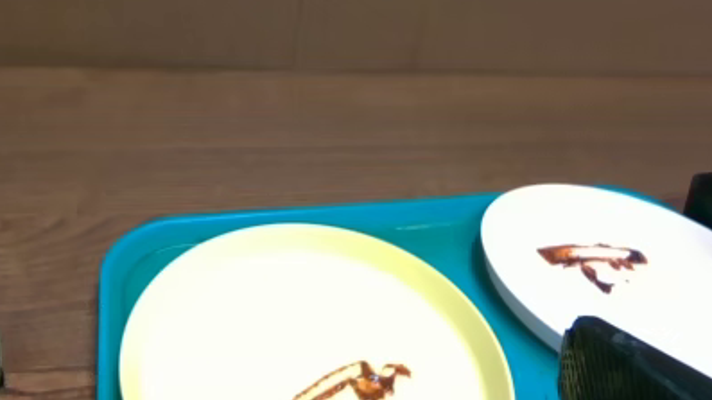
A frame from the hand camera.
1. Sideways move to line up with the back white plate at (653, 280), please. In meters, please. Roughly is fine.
Seen from the wrist camera, the back white plate at (653, 280) is offset from the fingertips by 0.24m to the right.
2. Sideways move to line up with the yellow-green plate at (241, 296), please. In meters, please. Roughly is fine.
Seen from the wrist camera, the yellow-green plate at (241, 296) is offset from the fingertips by 0.02m to the left.
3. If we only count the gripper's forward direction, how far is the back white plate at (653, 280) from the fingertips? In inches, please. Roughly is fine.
Projected onto the approach axis, the distance from the fingertips to the back white plate at (653, 280) comes to 9in.
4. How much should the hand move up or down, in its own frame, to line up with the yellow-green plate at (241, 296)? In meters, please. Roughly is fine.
The up/down offset of the yellow-green plate at (241, 296) from the tool axis, in the end effector's frame, is 0.15m down.
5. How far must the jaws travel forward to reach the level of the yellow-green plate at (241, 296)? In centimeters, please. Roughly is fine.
The fingertips would come level with the yellow-green plate at (241, 296) after a forward move of 18cm.
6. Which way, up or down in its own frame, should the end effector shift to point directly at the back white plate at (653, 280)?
In the gripper's own frame, pointing straight at the back white plate at (653, 280) requires the gripper to move down.
